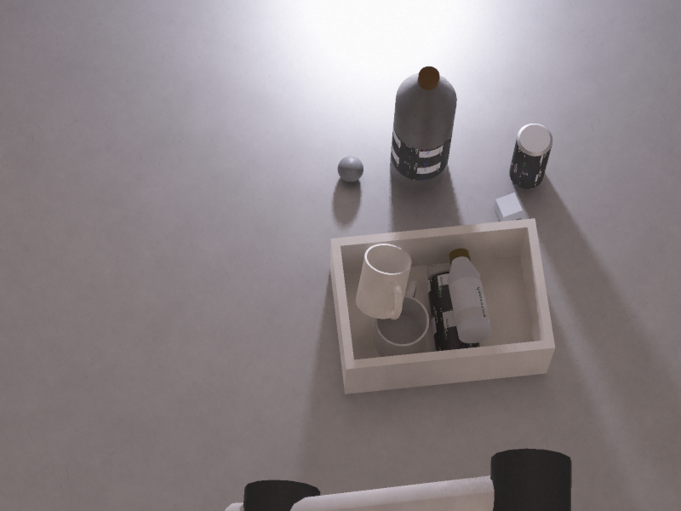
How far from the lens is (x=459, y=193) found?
10.373ft

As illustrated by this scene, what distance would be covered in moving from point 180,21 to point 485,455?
2.764ft

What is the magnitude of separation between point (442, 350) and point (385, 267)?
5.86 inches

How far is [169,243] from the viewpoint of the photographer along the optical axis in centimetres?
312.7

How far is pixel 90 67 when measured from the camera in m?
3.230

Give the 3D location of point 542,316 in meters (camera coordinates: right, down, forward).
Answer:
(0.290, 0.087, 2.965)

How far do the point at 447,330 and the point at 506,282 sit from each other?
0.148m

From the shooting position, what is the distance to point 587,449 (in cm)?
302.0

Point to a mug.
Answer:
(383, 281)

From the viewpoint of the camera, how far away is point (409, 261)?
9.653ft

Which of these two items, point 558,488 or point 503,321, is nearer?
point 558,488

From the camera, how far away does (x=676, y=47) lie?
325.5 cm

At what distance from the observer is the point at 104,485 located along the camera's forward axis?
2.991 meters

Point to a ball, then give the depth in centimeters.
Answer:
(350, 169), 313.3 centimeters

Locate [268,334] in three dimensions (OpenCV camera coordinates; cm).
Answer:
(-10.7, 11.7, 307.7)

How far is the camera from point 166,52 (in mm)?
3241

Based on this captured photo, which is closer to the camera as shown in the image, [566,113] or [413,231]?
[413,231]

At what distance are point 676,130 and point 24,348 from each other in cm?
105.2
